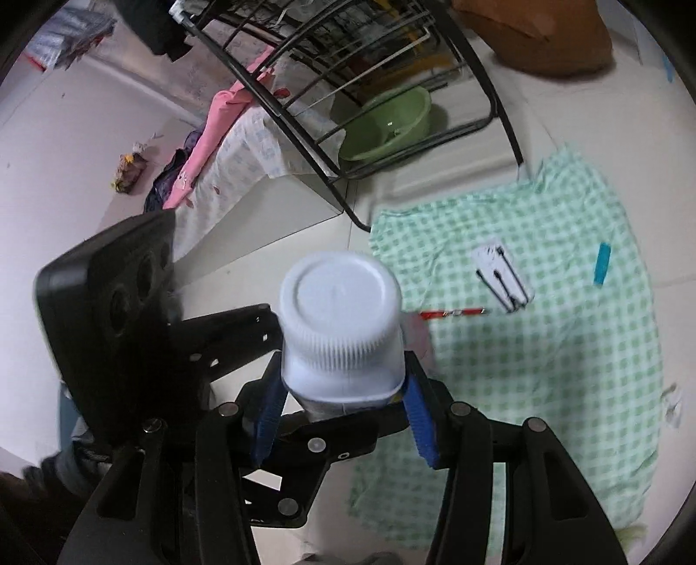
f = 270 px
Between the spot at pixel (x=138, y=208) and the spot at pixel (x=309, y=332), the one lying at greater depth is the spot at pixel (x=138, y=208).
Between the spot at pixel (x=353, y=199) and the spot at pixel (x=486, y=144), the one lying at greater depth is the spot at pixel (x=353, y=199).
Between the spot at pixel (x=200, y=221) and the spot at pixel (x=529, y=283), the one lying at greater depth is the spot at pixel (x=200, y=221).
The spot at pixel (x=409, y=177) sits 67.6 centimetres from the camera.
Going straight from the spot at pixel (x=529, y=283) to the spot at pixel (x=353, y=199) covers 57.7 centimetres.
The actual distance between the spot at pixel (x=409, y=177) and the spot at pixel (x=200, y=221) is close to 72.9 centimetres.
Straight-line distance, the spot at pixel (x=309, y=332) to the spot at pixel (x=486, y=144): 70.5 centimetres.
